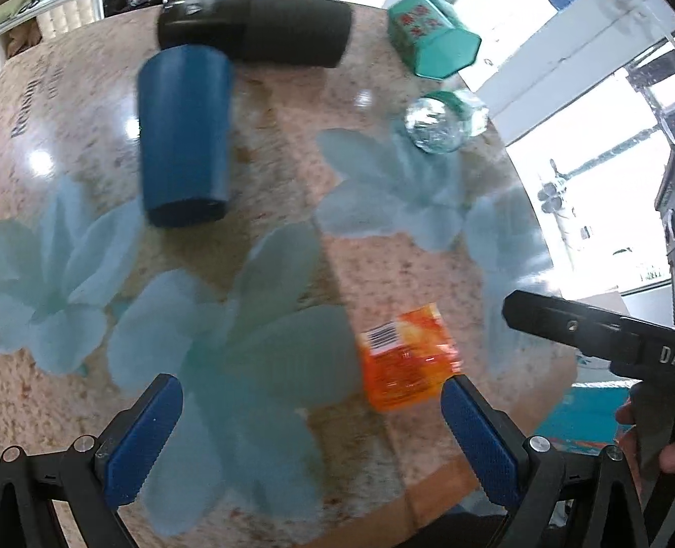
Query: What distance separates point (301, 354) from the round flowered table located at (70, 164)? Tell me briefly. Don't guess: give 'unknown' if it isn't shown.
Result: I get 23.9 cm.
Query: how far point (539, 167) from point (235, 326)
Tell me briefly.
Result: 226.4 cm
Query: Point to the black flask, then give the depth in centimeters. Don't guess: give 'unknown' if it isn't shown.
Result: (255, 27), 19.5 cm
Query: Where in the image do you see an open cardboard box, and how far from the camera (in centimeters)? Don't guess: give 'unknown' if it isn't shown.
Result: unknown
